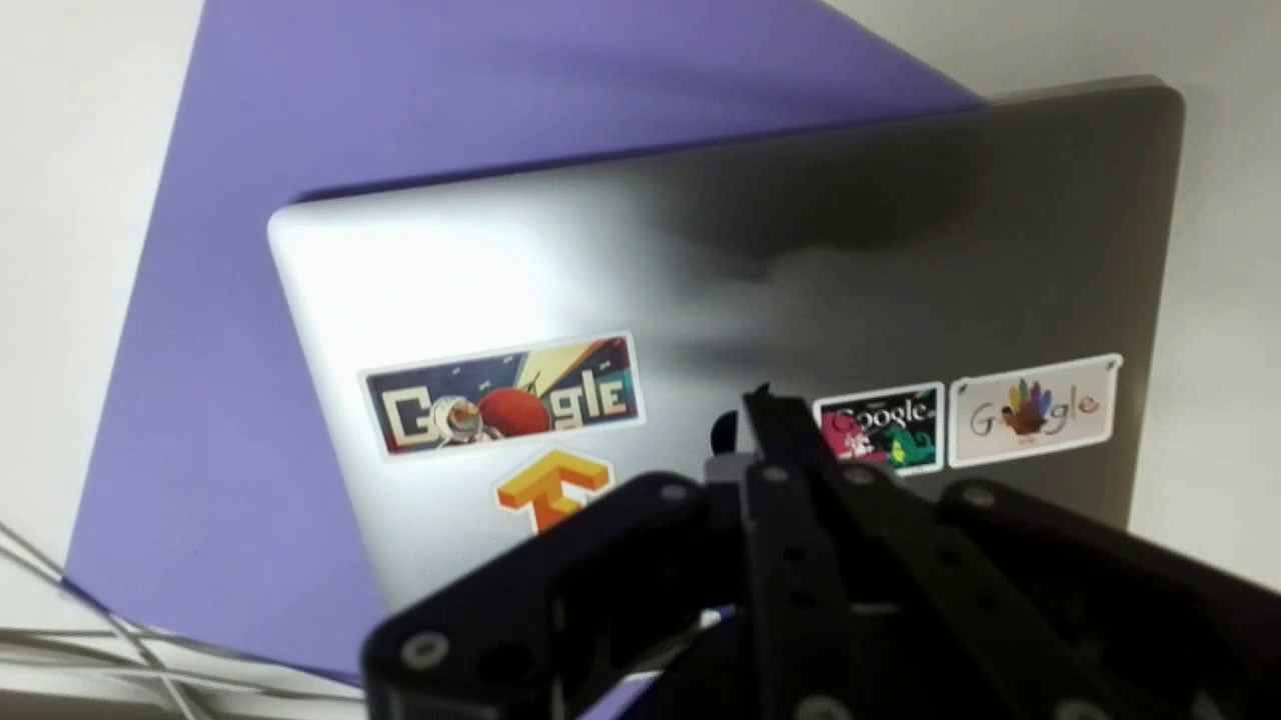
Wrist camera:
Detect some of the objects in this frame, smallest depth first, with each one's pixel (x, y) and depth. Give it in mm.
1. silver laptop: [972, 294]; 262 mm
2. purple paper sheet: [215, 508]; 286 mm

